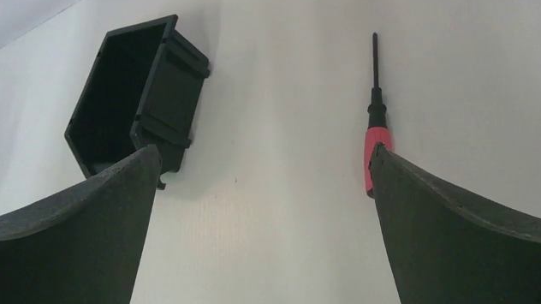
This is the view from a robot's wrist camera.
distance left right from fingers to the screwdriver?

Right 87 mm.

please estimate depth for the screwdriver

About 287 mm.

